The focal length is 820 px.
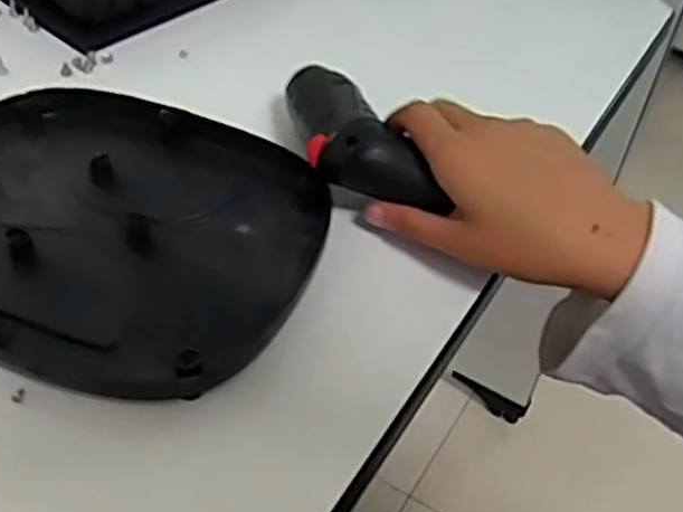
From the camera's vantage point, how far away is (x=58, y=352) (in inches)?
14.29

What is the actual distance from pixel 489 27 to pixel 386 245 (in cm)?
41.4

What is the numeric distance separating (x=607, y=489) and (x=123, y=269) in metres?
0.910

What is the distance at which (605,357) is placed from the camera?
0.393 m

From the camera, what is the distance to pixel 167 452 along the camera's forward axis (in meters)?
0.365

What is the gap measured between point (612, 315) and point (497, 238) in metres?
0.060

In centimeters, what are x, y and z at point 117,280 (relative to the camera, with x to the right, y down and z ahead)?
(-11.1, 1.2, 40.3)

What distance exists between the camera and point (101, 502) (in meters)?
0.344

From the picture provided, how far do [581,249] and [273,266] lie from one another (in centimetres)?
14.8

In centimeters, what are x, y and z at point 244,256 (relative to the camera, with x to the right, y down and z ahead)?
(-5.0, 0.0, 42.0)

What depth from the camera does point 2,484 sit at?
32.9 cm

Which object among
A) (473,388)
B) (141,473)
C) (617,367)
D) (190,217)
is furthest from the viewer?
(473,388)

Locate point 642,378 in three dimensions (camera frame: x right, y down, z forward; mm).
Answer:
(141, 58, 397)

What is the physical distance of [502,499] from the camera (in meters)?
1.142

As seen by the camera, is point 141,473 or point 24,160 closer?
point 141,473

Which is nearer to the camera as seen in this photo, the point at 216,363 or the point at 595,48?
the point at 216,363

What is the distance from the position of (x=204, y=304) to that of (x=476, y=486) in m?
0.852

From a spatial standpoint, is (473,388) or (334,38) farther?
(473,388)

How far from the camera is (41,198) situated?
1.422 ft

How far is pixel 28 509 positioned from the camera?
1.077ft

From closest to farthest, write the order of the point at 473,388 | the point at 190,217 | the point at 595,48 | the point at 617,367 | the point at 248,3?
the point at 617,367, the point at 190,217, the point at 248,3, the point at 595,48, the point at 473,388

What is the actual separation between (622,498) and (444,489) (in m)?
0.232

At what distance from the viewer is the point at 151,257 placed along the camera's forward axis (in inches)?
16.35
